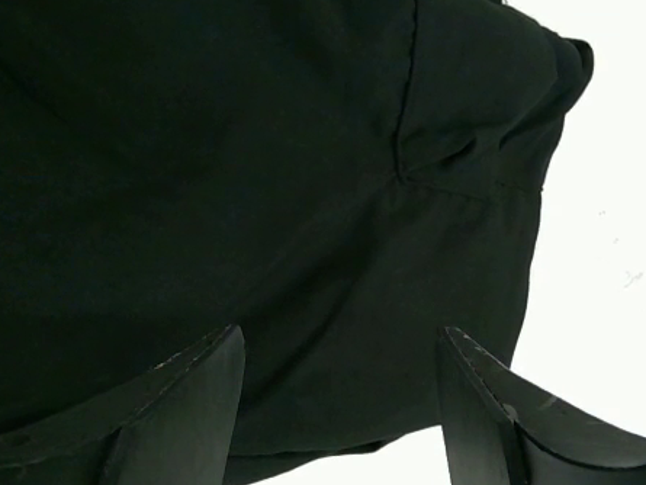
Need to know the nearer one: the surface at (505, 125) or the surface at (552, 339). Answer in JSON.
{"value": "surface at (505, 125)"}
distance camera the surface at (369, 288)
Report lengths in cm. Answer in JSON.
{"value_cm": 23}
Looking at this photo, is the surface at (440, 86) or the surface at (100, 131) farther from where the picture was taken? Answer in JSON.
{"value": "surface at (440, 86)"}
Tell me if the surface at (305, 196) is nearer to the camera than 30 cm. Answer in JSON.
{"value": true}
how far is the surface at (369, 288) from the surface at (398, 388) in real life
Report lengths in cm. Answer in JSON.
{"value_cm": 5}
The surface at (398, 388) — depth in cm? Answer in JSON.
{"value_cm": 25}
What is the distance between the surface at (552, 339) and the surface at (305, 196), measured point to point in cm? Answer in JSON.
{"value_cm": 27}
